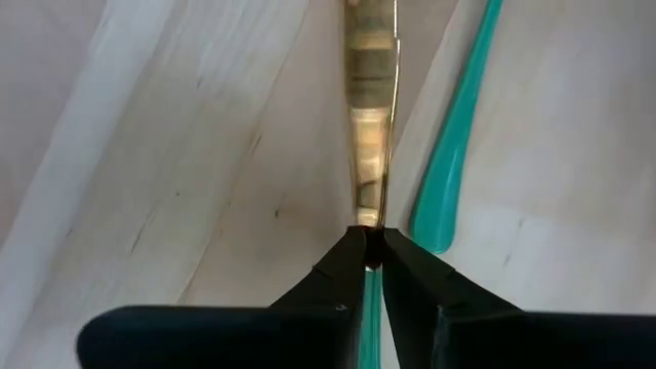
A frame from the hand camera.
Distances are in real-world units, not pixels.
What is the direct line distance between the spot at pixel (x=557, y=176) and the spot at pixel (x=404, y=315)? around 11.9cm
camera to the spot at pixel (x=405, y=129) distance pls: around 11.9cm
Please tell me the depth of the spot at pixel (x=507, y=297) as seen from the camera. around 14.9cm
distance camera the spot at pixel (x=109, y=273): around 9.3cm
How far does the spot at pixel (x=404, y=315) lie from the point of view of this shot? around 7.5cm
